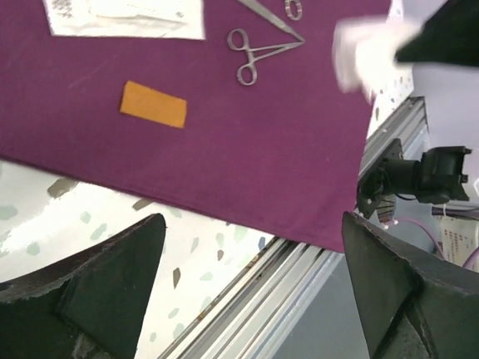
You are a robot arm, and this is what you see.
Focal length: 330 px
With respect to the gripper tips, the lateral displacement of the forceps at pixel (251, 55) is 11 millimetres to the left.
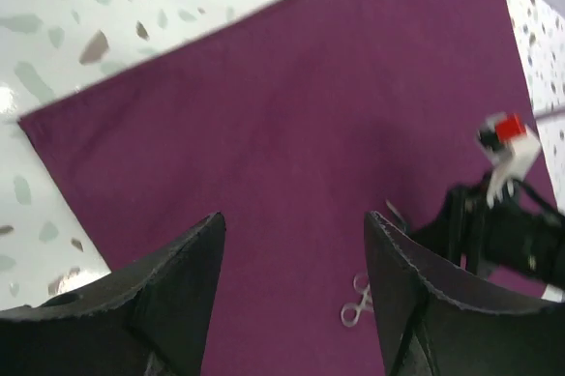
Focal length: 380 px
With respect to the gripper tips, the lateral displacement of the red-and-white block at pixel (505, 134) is 168 millimetres to the right.
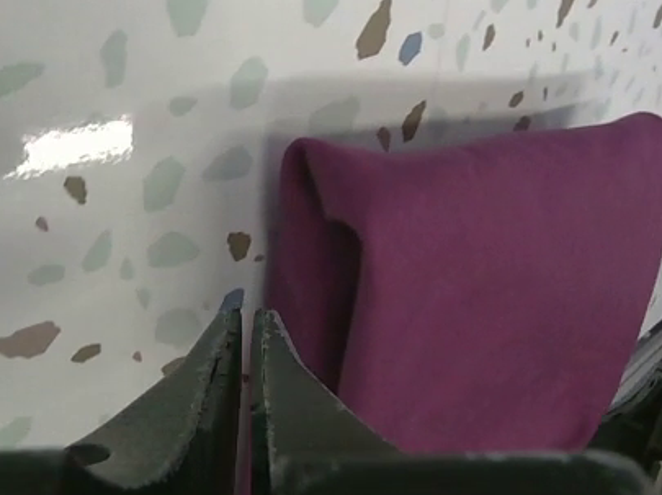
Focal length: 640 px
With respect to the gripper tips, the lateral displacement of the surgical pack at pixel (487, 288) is 86 millimetres to the right.
